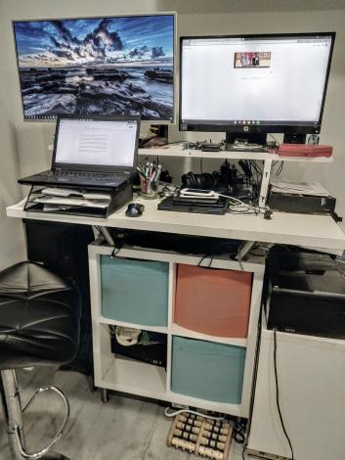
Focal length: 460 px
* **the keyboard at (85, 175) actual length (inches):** 12.0
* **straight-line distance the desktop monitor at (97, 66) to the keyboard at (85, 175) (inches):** 18.0
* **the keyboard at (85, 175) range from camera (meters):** 1.599
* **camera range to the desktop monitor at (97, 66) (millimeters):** 1751
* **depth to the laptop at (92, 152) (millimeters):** 1657
